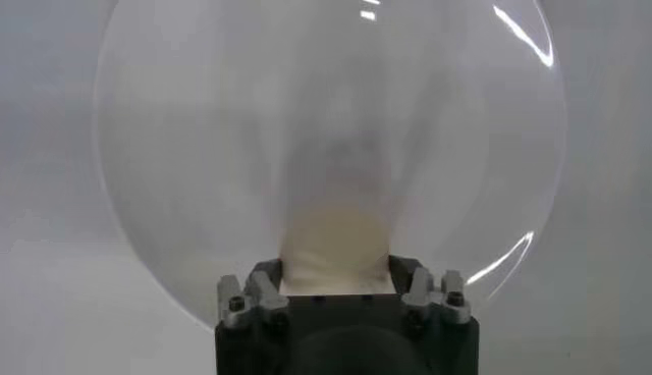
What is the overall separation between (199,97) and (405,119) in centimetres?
14.8

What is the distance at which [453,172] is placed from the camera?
0.259 metres

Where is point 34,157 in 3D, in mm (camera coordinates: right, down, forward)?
(-195, -24, 220)

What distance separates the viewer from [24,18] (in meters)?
0.213

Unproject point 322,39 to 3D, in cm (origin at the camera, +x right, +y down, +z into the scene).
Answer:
(-0.4, -10.9, 23.6)

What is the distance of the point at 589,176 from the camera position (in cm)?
27.8

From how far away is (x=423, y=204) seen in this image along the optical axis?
259 millimetres

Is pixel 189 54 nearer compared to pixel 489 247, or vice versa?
pixel 189 54

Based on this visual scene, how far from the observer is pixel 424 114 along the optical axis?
252 millimetres

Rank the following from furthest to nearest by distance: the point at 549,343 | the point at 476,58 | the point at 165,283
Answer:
the point at 549,343, the point at 476,58, the point at 165,283

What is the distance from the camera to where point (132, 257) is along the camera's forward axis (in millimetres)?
233

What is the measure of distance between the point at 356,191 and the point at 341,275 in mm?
63

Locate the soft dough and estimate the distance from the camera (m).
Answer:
(335, 254), 0.229 m

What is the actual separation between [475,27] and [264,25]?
0.497ft

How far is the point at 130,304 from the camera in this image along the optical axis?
0.235 meters

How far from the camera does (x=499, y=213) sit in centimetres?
26.2

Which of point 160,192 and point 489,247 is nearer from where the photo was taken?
point 160,192

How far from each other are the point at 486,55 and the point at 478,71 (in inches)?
0.49
